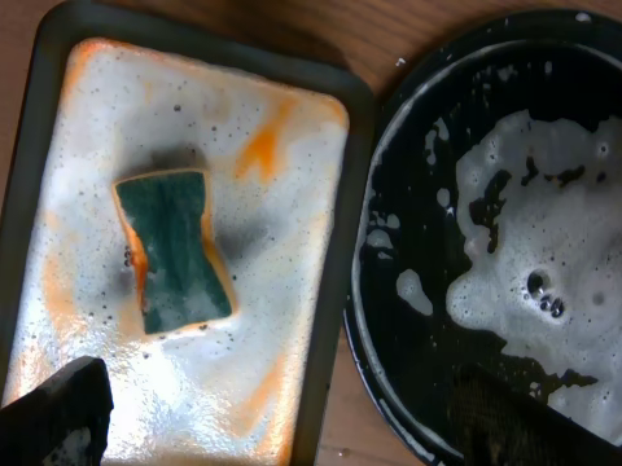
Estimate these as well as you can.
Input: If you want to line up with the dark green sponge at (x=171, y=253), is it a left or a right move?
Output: left
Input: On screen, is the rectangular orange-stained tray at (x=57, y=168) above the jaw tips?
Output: yep
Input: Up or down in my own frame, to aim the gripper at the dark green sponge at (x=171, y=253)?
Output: down
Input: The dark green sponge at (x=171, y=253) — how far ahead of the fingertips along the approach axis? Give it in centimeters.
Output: 13.5 cm
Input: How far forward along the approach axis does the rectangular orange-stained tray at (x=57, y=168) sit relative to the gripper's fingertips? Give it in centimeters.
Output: 16.4 cm
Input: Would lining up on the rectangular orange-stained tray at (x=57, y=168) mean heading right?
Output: nope
